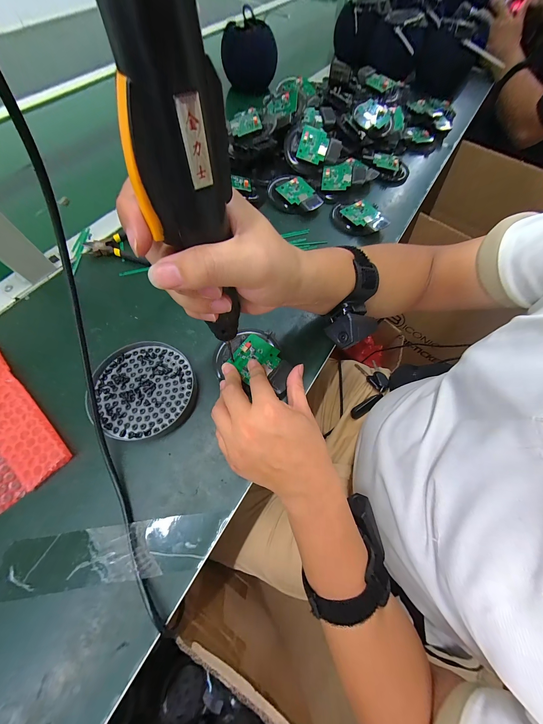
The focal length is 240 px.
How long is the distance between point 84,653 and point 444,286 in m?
0.52

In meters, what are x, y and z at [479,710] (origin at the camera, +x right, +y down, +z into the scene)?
(0.152, 0.254, 0.174)

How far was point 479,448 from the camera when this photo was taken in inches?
8.32

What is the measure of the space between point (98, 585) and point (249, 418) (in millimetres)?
202

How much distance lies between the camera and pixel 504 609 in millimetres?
158

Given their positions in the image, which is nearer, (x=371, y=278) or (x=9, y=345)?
(x=371, y=278)

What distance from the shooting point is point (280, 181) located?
0.45 m

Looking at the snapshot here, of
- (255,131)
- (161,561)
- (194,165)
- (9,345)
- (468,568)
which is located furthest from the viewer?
(255,131)

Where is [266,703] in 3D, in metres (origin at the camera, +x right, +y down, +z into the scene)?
(-0.005, 0.373, 0.260)

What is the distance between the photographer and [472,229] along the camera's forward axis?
74.8 cm

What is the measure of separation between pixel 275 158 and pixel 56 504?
63.6 cm

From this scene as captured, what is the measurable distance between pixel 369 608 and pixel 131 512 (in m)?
0.23

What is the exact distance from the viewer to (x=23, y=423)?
25.5 centimetres

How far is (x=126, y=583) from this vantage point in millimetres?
215

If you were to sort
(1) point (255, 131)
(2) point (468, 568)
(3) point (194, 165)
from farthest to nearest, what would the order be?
(1) point (255, 131), (2) point (468, 568), (3) point (194, 165)

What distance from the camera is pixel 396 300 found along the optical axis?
30.5 centimetres

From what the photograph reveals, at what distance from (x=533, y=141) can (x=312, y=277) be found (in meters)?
1.12

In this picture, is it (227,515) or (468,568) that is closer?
(468,568)

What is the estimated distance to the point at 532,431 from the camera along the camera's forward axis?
6.94 inches

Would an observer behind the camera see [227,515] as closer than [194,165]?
No

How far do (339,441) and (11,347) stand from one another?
515 millimetres

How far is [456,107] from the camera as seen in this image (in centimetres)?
64.4

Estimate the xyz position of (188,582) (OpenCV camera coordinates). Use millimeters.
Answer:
(-76, 203, 220)
